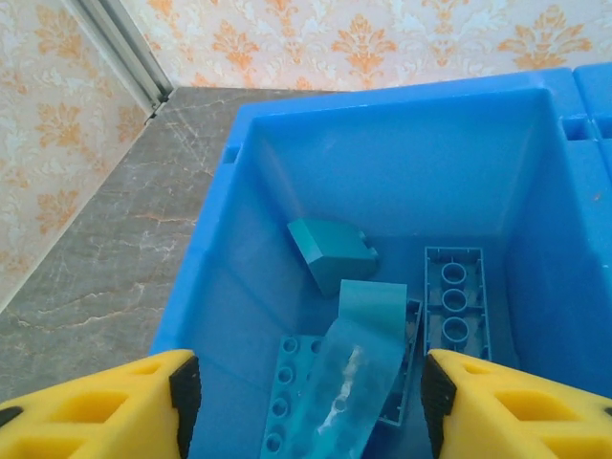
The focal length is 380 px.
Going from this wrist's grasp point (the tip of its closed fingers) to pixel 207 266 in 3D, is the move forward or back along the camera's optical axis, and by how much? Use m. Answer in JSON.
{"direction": "forward", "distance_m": 0.054}

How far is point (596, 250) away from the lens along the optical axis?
0.375 feet

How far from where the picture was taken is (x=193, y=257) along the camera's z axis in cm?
14.8

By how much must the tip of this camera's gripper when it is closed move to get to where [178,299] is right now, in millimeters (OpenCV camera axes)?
(-50, -8, 46)

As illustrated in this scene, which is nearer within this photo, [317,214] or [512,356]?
[512,356]

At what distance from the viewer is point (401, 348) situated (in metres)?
0.17

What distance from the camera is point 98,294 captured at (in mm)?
298

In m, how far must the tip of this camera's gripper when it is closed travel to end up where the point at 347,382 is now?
0.09

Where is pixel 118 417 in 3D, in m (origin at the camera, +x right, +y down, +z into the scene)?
(-0.031, 0.031, 0.061)

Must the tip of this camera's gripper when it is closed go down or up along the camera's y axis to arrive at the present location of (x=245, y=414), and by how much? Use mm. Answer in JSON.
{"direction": "down", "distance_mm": 51}

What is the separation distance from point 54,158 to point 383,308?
407mm

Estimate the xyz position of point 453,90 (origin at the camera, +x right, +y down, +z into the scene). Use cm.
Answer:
(6.3, -5.9, 16.2)

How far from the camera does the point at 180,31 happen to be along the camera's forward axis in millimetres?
407

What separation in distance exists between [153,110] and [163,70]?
0.06 meters

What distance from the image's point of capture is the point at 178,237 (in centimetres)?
31.1

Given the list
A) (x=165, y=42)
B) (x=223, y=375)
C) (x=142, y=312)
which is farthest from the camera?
(x=165, y=42)

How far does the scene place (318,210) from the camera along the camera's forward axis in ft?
0.76

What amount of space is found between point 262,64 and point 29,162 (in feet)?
0.87

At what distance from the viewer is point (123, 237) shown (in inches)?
12.89

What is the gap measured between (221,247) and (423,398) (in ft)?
0.32

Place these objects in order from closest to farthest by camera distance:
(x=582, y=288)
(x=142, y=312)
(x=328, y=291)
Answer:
(x=582, y=288)
(x=328, y=291)
(x=142, y=312)

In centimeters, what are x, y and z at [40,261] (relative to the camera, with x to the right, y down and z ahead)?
(-24.7, 3.2, 33.9)

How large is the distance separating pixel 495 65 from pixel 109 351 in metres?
0.37

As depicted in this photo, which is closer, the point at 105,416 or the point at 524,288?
the point at 105,416

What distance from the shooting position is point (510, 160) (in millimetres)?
181

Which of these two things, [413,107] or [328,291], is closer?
[413,107]

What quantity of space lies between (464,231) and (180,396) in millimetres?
198
